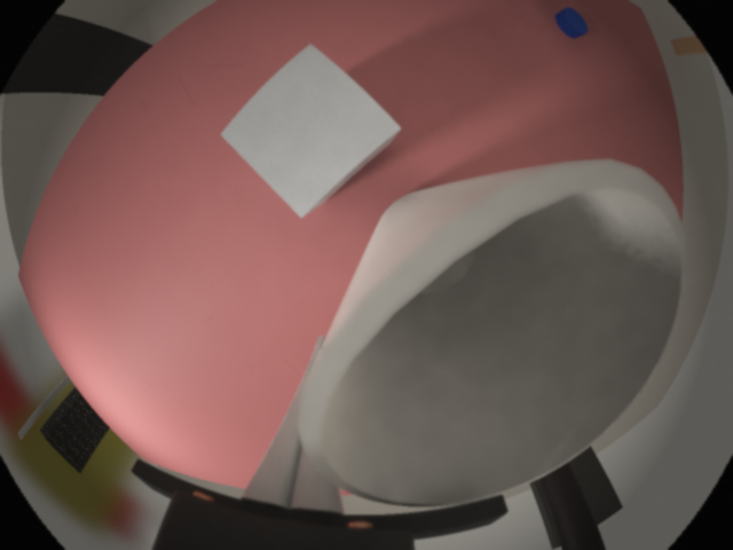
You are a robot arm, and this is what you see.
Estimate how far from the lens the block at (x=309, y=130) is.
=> 70 mm
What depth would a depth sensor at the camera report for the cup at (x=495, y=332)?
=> 94 mm
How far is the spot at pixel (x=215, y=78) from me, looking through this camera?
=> 92 mm
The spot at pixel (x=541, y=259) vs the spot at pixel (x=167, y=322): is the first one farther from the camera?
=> no
